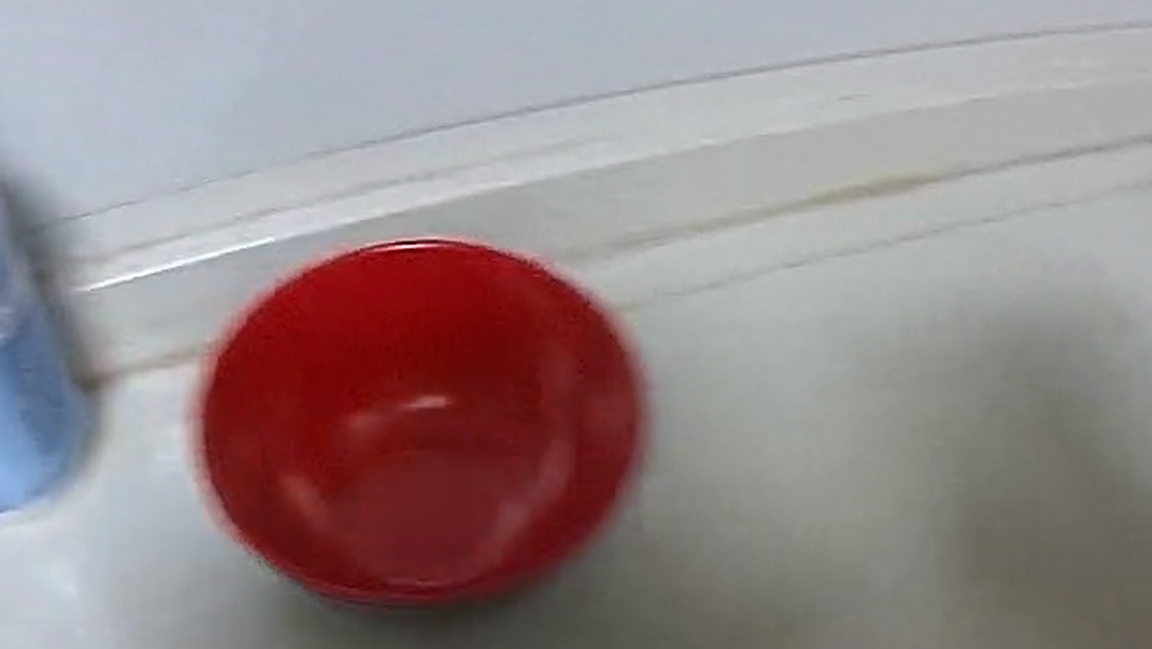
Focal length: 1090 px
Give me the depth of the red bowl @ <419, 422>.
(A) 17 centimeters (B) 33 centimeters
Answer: B
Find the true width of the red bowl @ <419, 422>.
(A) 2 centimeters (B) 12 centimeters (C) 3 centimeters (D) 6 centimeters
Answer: B
